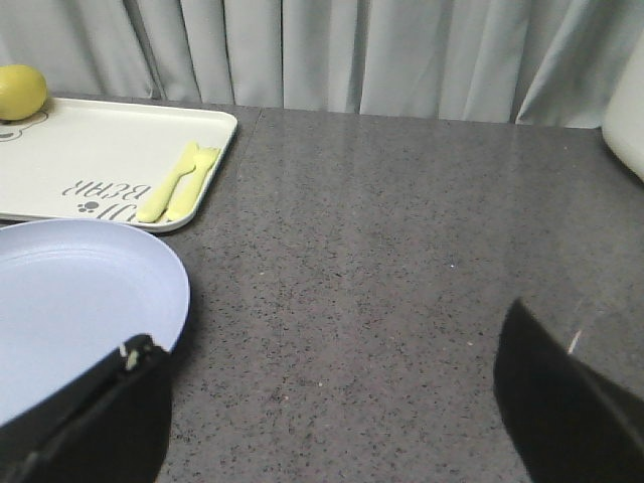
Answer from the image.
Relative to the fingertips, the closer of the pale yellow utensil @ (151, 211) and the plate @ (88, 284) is the plate.
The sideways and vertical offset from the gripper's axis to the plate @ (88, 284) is 19.4 cm left and 11.4 cm down.
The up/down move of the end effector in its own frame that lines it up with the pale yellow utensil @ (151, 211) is 8.4 cm down.
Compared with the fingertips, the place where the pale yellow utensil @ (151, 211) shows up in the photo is higher.
